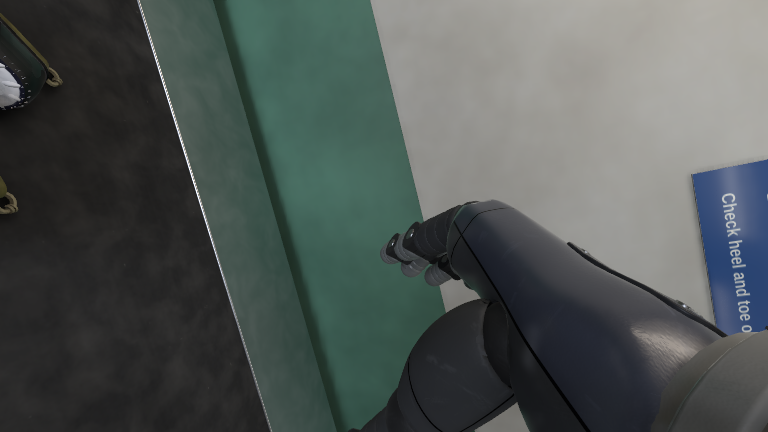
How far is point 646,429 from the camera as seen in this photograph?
2.26 inches

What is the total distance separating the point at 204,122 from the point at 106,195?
24.5cm

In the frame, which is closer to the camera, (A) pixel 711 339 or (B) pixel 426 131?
(A) pixel 711 339

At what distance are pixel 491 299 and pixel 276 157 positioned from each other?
2.786 ft

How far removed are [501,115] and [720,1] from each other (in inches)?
14.90

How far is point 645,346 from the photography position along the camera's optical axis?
0.064 m

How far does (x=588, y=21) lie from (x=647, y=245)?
0.435 m

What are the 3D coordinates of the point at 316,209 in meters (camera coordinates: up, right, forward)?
(0.016, -0.167, 0.870)

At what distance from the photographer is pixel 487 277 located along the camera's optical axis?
0.340 ft

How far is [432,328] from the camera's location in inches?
4.13

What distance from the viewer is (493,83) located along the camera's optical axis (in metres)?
0.707

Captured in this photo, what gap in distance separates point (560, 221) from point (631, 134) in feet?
0.660

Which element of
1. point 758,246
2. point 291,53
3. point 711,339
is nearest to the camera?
point 711,339

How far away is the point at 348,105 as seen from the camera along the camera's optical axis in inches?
31.49

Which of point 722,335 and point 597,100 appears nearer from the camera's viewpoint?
point 722,335

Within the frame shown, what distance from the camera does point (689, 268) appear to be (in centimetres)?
66.4

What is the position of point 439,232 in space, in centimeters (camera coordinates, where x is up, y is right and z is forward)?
(-0.7, 2.4, 15.5)

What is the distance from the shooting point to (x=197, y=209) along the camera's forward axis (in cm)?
61.6

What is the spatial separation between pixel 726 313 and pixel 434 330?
2.774 feet

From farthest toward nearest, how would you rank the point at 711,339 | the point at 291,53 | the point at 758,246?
the point at 291,53 > the point at 758,246 > the point at 711,339

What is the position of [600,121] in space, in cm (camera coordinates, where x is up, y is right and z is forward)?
(17.9, 40.9, 66.5)

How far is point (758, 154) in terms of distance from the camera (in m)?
0.605

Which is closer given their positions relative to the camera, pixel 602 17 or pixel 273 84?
pixel 602 17
